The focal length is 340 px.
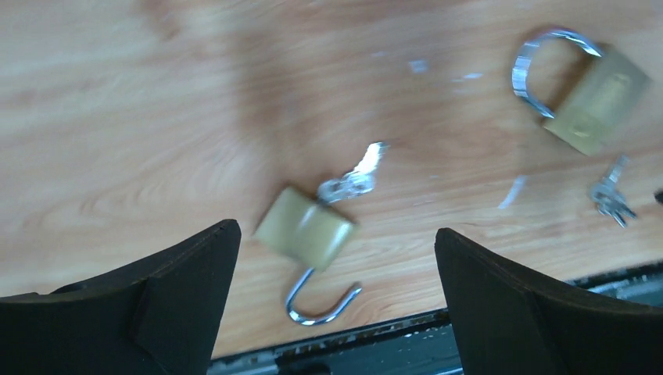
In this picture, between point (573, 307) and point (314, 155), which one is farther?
point (314, 155)

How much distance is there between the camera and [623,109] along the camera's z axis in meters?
0.253

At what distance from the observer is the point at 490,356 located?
0.310 ft

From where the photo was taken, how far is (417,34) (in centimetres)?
22.6

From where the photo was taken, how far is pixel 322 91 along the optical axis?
0.766ft

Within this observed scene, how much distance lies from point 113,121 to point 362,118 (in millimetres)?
170

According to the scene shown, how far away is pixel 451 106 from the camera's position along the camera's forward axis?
24.8 centimetres

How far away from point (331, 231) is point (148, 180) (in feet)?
0.454

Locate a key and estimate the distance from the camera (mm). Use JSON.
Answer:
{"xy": [353, 178], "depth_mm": 258}

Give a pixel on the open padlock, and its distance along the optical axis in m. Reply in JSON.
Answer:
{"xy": [307, 235], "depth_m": 0.257}

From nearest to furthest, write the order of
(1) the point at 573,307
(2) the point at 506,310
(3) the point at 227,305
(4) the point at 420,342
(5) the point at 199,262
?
(1) the point at 573,307 → (2) the point at 506,310 → (5) the point at 199,262 → (3) the point at 227,305 → (4) the point at 420,342

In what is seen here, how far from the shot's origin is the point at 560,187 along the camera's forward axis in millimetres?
286

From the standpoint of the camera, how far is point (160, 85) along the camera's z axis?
0.220 metres

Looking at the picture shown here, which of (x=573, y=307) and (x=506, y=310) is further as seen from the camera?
(x=506, y=310)

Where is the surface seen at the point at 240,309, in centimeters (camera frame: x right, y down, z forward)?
(-8.6, 10.5, 29.8)

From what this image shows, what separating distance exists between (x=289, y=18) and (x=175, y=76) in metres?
0.084

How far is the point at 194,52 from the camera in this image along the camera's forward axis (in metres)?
0.215

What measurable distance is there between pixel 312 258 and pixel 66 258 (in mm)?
192

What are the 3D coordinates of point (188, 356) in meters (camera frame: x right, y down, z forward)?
(-0.045, 0.050, 0.102)
